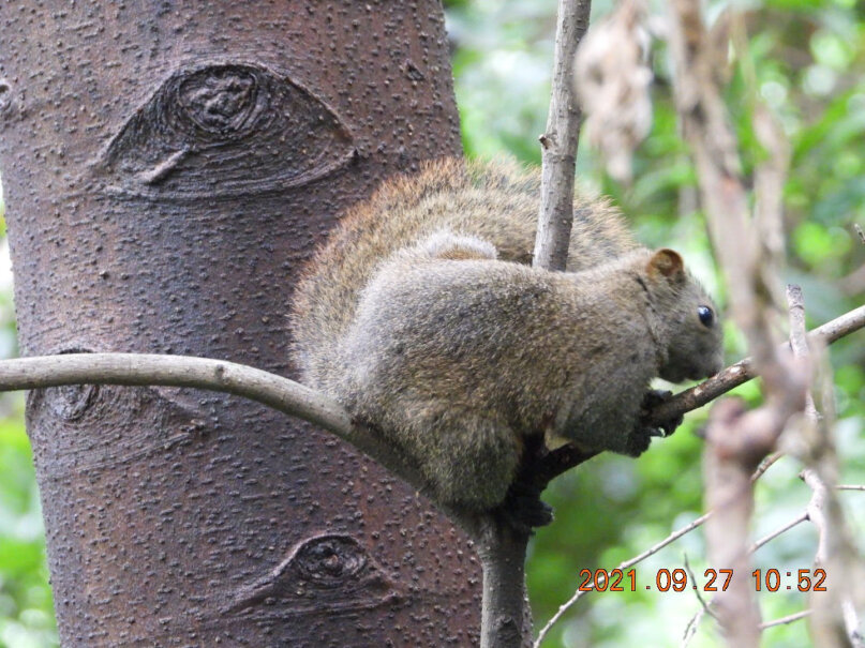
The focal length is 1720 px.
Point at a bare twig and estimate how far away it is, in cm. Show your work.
Location: (651, 549)
Endpoints: (535, 642), (781, 455)
Apparent span = √((781 − 535)² + (642 − 455)²) = 309 px
Real span ≈ 11.5 cm
Distance from the camera = focal length × real span / apparent span = 1720 × 11.5 / 309 = 64.0 cm
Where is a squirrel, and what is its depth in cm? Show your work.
Location: (494, 326)
Endpoints: (295, 303), (719, 351)
Apparent span = √((719 − 295)² + (351 − 303)²) = 427 px
Real span ≈ 17.7 cm
Distance from the camera = focal length × real span / apparent span = 1720 × 17.7 / 427 = 71.3 cm
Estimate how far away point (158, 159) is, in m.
0.731
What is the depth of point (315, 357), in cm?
74.8
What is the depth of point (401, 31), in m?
0.776
